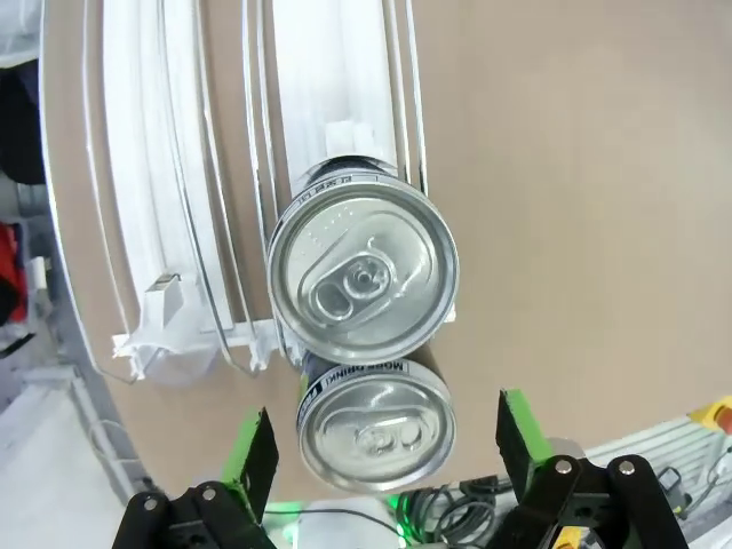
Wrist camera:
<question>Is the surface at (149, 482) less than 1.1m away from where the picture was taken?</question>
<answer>No.</answer>
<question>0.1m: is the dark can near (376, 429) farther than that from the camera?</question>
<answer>Yes.</answer>
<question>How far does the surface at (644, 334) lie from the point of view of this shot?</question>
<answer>0.31m.</answer>
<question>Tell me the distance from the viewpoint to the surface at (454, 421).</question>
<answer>0.13m.</answer>
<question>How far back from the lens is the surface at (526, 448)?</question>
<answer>0.10m.</answer>
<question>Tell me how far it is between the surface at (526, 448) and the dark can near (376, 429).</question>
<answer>0.05m.</answer>
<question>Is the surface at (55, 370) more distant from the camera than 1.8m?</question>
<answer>No.</answer>
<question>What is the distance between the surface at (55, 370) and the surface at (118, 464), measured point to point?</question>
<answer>0.48m.</answer>
